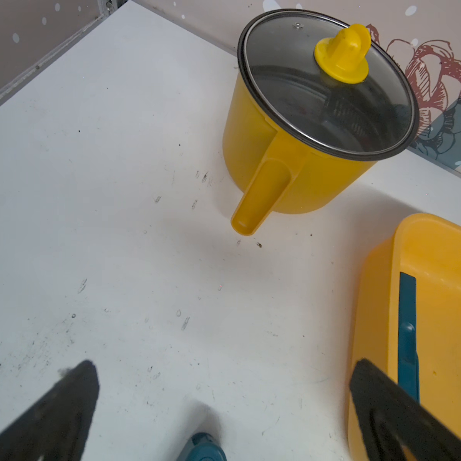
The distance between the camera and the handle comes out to 22.0cm.
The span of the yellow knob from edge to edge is 3.9cm.
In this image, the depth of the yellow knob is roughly 20.3cm.
